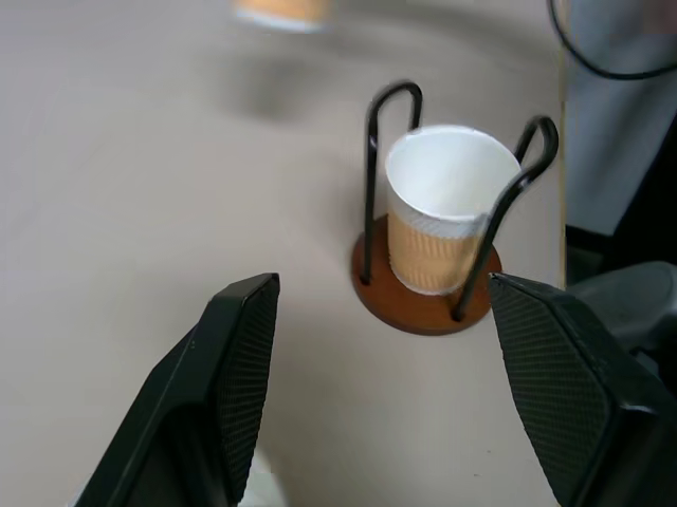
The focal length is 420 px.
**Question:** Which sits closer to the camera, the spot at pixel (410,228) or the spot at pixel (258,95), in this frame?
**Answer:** The spot at pixel (410,228)

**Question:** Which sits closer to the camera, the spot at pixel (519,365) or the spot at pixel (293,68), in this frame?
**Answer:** The spot at pixel (519,365)

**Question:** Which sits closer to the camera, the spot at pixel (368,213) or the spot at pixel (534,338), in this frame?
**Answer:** The spot at pixel (534,338)

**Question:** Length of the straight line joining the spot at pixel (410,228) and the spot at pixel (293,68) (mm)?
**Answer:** Approximately 296 mm

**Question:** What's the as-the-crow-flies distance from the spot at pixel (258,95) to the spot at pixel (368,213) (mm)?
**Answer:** Approximately 229 mm

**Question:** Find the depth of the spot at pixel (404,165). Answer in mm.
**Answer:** Approximately 248 mm

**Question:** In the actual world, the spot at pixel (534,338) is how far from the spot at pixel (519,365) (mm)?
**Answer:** Approximately 10 mm

